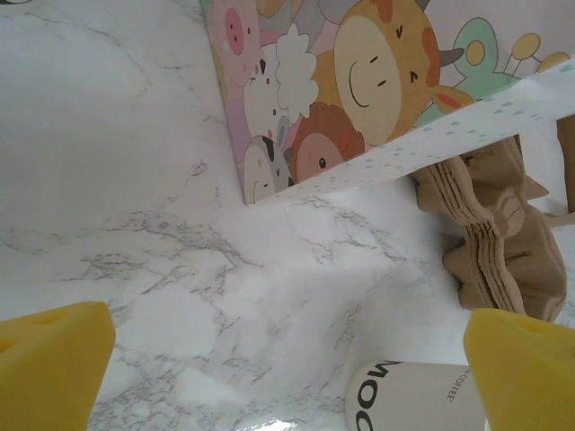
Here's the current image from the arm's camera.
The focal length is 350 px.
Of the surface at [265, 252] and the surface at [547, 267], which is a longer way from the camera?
The surface at [547, 267] is further.
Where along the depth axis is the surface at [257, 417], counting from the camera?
It's roughly 8.7 inches from the lens.
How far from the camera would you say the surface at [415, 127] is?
Looks like 5.2 inches.
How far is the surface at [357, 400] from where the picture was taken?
Maybe 9.7 inches.
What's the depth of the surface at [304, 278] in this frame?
It's roughly 10.2 inches from the lens.
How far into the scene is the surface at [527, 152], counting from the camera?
Somewhere near 17.9 inches.
